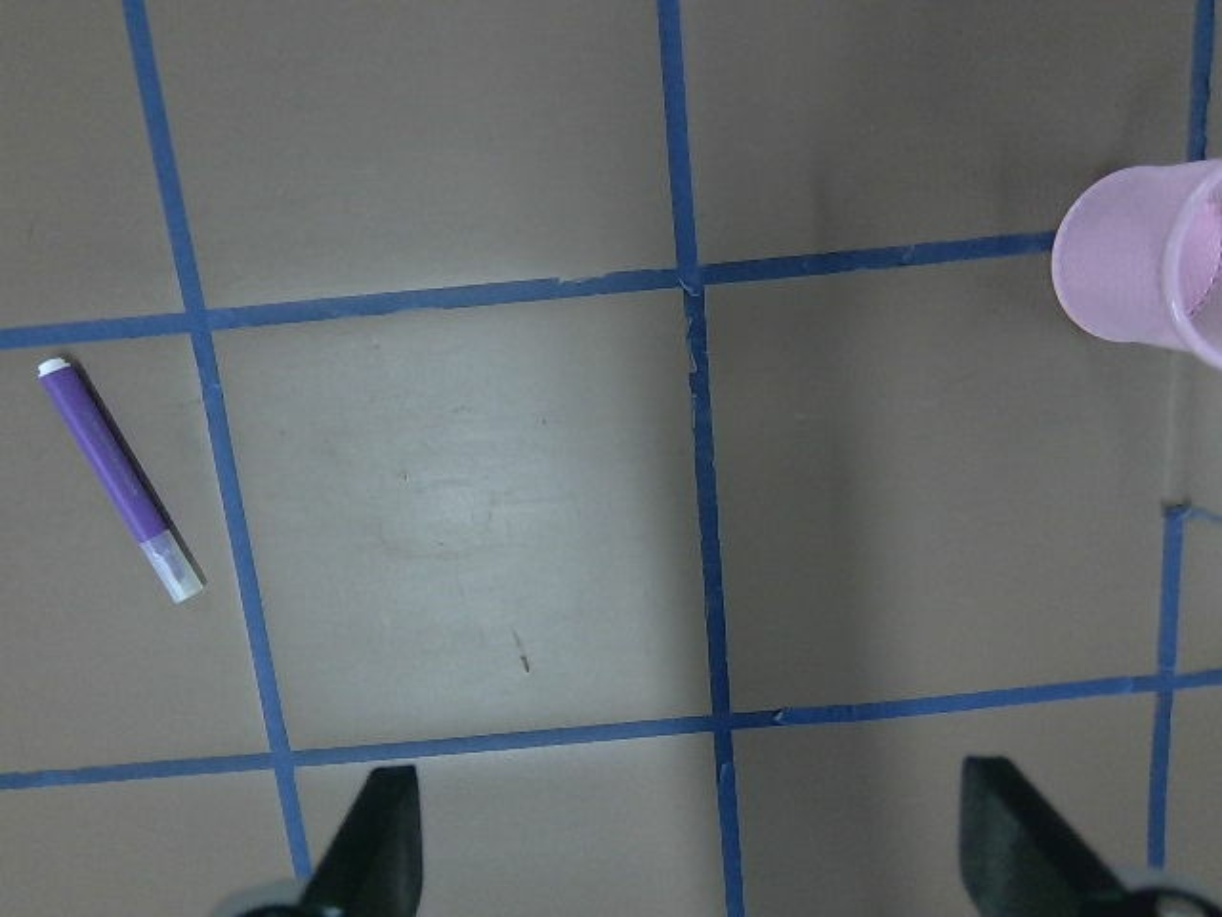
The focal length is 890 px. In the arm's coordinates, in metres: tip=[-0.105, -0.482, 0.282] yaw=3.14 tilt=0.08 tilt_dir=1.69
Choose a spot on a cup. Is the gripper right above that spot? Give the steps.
Cup: pixel (1138, 239)
Going straight down, the gripper lands at: (638, 462)
Error right in the picture ~ 0.201 m
Error up in the picture ~ 0.101 m
Picture right, in the arm's axes = (cos(yaw), sin(yaw)) = (cos(3.14), sin(3.14)) = (-1.000, 0.002)
Picture up, in the arm's axes = (-sin(yaw), cos(yaw)) = (-0.002, -1.000)
Move = error right * picture right + error up * picture up = 0.201 * (-1.000, 0.002) + 0.101 * (-0.002, -1.000) = (-0.201, -0.101) m
Target = tip + move = (-0.105, -0.482) + (-0.201, -0.101) = (-0.306, -0.583) m
Distance to move = sqrt((-0.201)**2 + (-0.101)**2) = 0.225 m
Lined up (within 0.02 m)? 0.225 >= 0.02, so no
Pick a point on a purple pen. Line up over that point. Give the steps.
Purple pen: pixel (79, 409)
Going straight down, the gripper lands at: (638, 462)
Error right in the picture ~ -0.271 m
Error up in the picture ~ 0.036 m
Picture right, in the arm's axes = (cos(yaw), sin(yaw)) = (cos(3.14), sin(3.14)) = (-1.000, 0.002)
Picture up, in the arm's axes = (-sin(yaw), cos(yaw)) = (-0.002, -1.000)
Move = error right * picture right + error up * picture up = -0.271 * (-1.000, 0.002) + 0.036 * (-0.002, -1.000) = (0.271, -0.037) m
Target = tip + move = (-0.105, -0.482) + (0.271, -0.037) = (0.166, -0.519) m
Distance to move = sqrt(0.271**2 + (-0.037)**2) = 0.274 m
Lined up before moving (within 0.02 m)? 0.274 >= 0.02, so no
